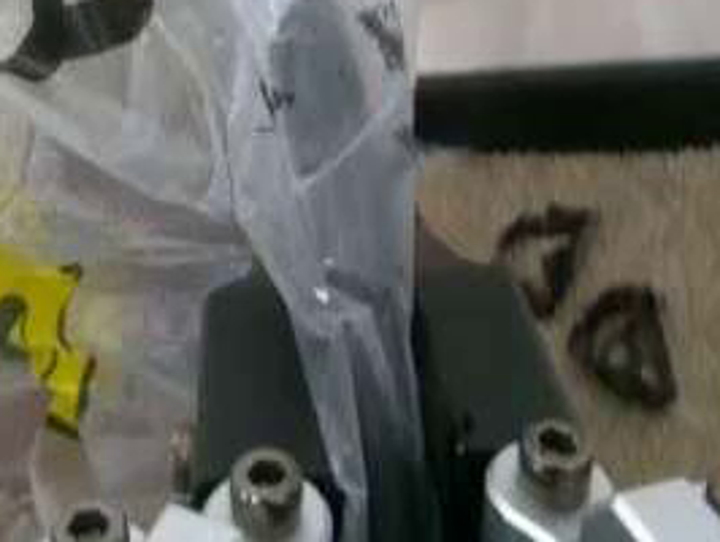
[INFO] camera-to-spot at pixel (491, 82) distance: 22 inches
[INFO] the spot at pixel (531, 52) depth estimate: 21 inches
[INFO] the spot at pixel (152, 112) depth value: 5 inches
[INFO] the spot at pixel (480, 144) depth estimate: 23 inches
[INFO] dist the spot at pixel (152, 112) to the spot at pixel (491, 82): 18 inches
